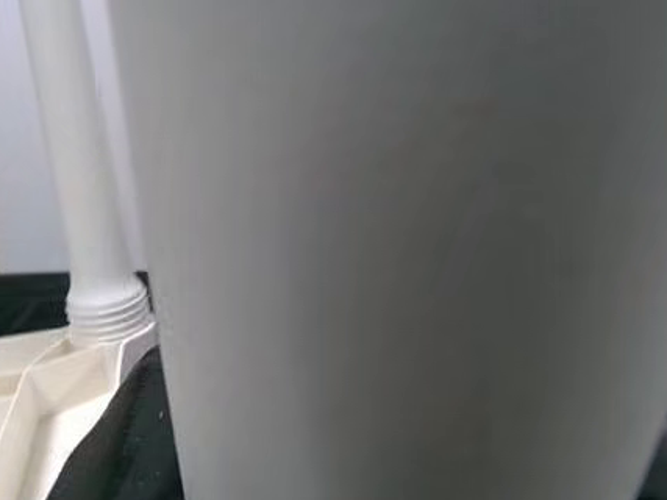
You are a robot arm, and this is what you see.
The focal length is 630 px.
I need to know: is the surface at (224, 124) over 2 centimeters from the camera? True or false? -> true
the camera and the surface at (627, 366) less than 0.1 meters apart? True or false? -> true
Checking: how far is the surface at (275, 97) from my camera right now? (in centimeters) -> Looks like 4.6 centimeters.
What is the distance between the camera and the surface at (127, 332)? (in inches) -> Approximately 15.2 inches.
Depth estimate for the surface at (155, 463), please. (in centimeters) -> Somewhere near 6.1 centimeters.
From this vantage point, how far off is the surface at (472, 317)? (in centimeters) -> It's roughly 5.1 centimeters from the lens.
